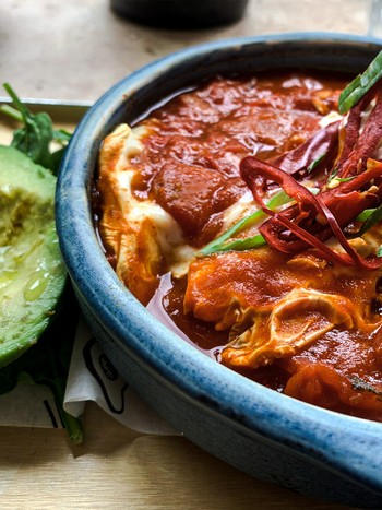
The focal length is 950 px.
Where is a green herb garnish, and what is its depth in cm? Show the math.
Position in the image: (242, 226)
Endpoints: (199, 255), (289, 197)
Size in pixels = sqrt((289 - 199)^2 + (255 - 197)^2) = 107 px
Physical size ≈ 3.8 cm
Distance = focal length * physical size / size in pixels = 950 * 3.8 / 107 = 33.7 cm
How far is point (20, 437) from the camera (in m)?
0.336
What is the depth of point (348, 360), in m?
0.306
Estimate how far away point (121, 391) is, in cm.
34.6
